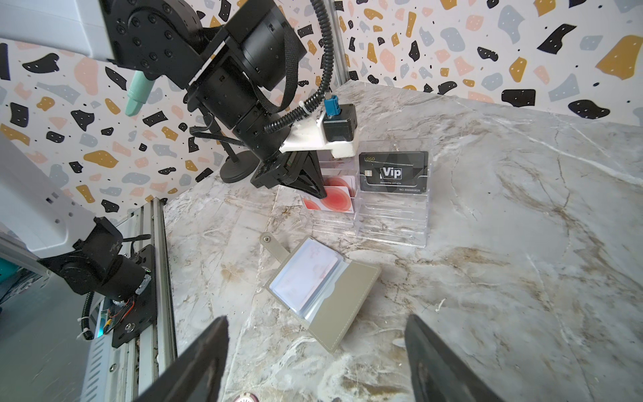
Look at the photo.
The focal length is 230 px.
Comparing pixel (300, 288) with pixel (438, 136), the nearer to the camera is pixel (300, 288).
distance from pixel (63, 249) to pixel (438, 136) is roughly 25.1 inches
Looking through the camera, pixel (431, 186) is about 14.7 inches away.
